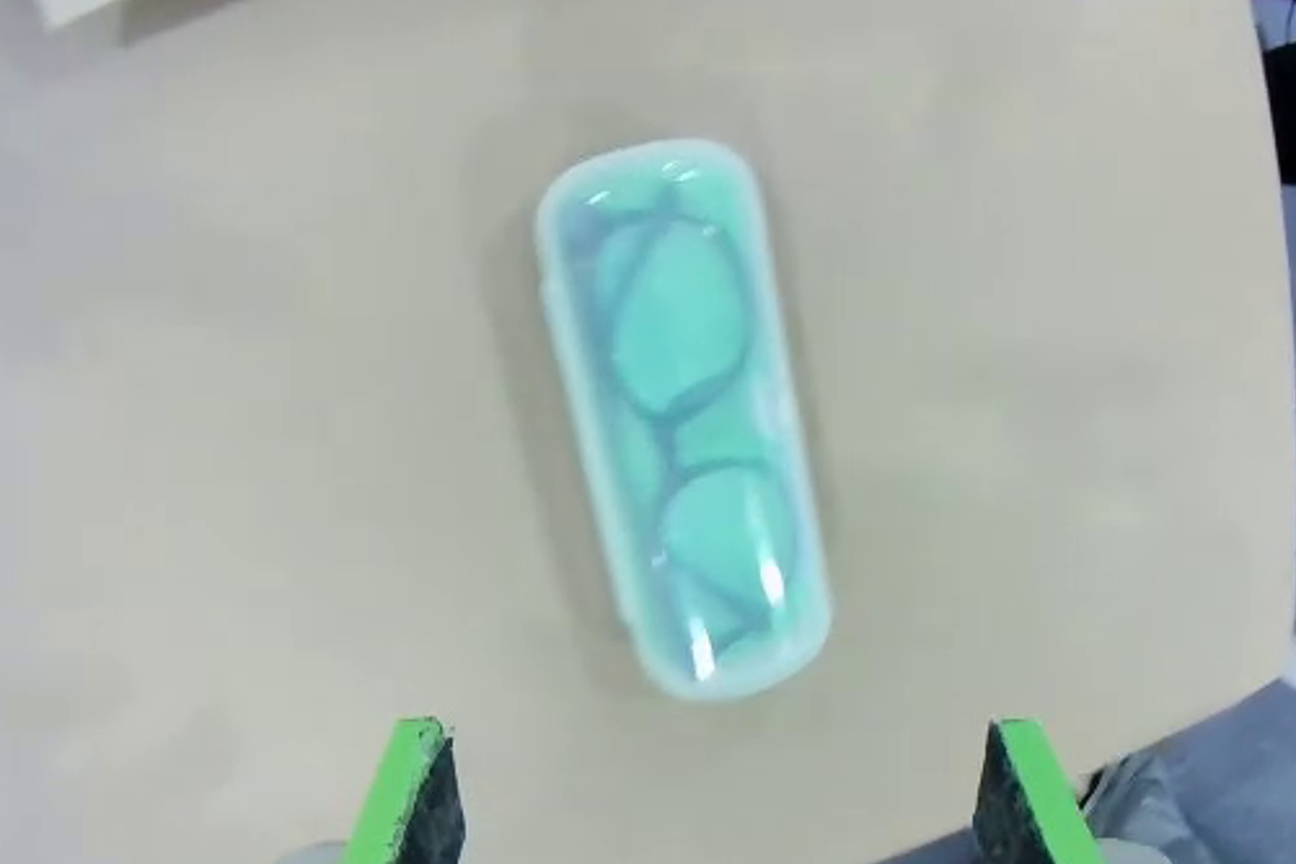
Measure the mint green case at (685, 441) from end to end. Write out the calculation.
Actual span: about 16.1 cm
Edge pixels: (634, 149), (730, 696)
Apparent span = sqrt((730 - 634)^2 + (696 - 149)^2) = 555 px
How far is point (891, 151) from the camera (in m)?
0.27
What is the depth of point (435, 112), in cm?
23.6
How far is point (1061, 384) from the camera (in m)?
0.31
